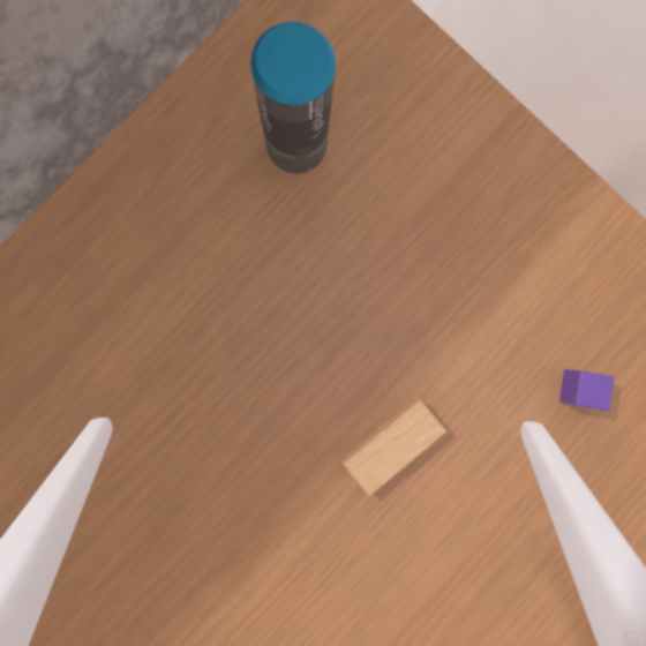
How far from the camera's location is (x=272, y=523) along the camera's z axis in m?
0.42

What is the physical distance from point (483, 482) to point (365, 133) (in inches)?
12.76

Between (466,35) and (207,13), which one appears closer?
(207,13)

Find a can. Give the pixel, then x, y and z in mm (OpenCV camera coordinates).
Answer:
(294, 94), at (-17, -140, 304)

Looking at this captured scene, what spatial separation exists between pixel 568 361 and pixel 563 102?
68.1cm

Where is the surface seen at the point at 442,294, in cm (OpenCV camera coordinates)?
(10.5, -2.5, 43.7)

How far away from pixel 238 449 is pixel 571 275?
0.33 meters

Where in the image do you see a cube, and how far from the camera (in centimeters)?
(586, 389), 40.9 centimeters

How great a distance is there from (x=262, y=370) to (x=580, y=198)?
0.32 meters

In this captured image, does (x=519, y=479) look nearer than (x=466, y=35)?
Yes

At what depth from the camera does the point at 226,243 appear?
1.419 feet

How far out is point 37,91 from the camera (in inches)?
16.42

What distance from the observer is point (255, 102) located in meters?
0.44

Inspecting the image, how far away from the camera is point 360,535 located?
1.399ft

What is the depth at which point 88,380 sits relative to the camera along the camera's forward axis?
1.390 ft

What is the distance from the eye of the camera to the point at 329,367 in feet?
1.42

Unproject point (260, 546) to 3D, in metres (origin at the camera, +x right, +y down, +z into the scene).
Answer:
(-0.054, 0.190, 0.423)

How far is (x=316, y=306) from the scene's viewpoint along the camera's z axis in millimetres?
433

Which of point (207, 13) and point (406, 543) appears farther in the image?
point (207, 13)

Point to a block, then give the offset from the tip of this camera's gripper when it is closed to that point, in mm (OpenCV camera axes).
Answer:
[393,445], offset (60, 78, 298)
